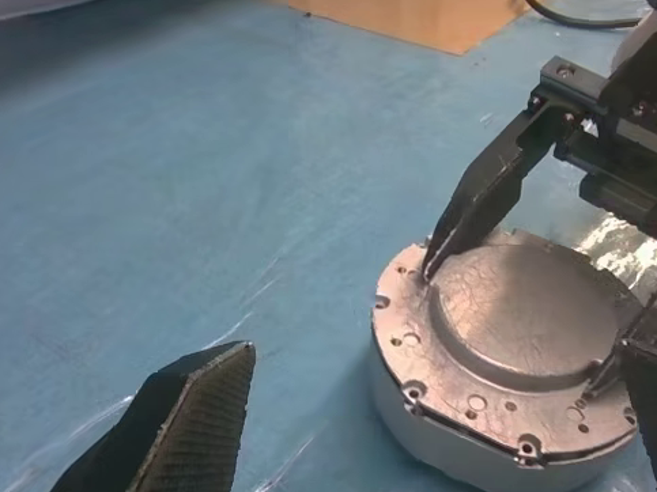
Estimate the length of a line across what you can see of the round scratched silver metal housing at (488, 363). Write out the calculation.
True size: about 6.5 cm
Endpoints: (373, 361), (595, 366)
Size in pixels = sqrt((595 - 373)^2 + (366 - 361)^2) = 222 px
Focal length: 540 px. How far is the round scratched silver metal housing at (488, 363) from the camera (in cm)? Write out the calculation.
Distance = focal length * true size / size in pixels = 540 * 6.5 / 222 = 15.8 cm
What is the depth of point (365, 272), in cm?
24.1
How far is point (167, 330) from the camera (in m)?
0.215
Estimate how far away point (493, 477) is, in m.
0.157
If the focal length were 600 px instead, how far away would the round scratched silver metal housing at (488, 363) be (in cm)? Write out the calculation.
Distance = focal length * true size / size in pixels = 600 * 6.5 / 222 = 17.6 cm
